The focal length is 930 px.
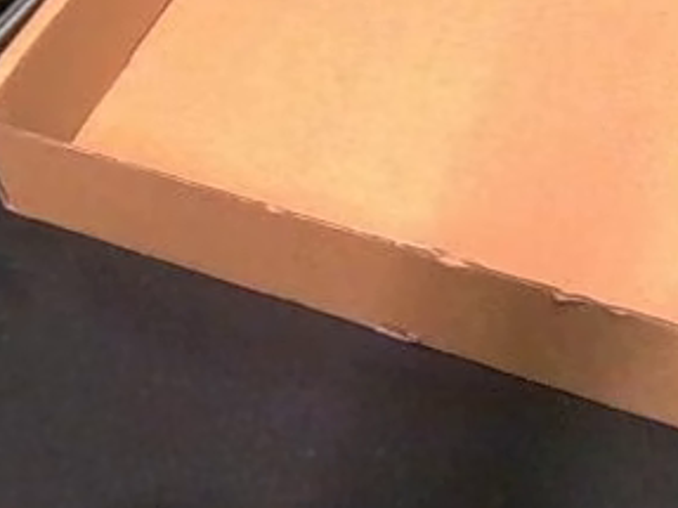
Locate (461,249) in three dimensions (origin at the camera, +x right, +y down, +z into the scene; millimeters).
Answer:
(33, -1, 253)

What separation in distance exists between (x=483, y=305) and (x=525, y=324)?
1.0 cm

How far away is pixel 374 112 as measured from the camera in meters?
0.285

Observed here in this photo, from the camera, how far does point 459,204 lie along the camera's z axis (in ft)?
0.861

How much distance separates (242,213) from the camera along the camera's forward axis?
221mm

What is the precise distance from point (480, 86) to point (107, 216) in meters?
0.121

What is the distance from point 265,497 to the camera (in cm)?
21.0

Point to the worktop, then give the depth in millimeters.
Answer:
(480,485), 211 millimeters

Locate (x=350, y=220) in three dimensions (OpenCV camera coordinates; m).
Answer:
(0.003, -0.009, 0.259)

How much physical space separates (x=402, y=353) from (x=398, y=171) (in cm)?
6.1

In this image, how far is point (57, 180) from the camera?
0.241 m

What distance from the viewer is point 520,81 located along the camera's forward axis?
0.959ft

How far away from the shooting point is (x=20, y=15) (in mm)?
267

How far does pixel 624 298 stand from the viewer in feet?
0.798

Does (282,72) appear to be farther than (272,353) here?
Yes

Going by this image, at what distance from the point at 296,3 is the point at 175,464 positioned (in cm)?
16.9

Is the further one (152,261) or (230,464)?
(152,261)

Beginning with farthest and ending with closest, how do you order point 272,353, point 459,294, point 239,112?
point 239,112, point 272,353, point 459,294
